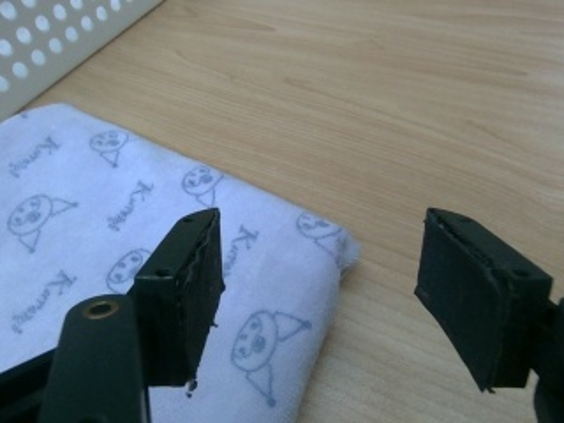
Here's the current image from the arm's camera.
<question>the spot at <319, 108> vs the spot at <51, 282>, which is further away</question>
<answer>the spot at <319, 108></answer>
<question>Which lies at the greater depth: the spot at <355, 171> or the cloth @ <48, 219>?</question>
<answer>the spot at <355, 171></answer>
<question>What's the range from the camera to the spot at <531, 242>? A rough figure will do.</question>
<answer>approx. 0.17 metres</answer>
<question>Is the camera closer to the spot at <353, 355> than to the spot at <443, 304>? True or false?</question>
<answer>false</answer>
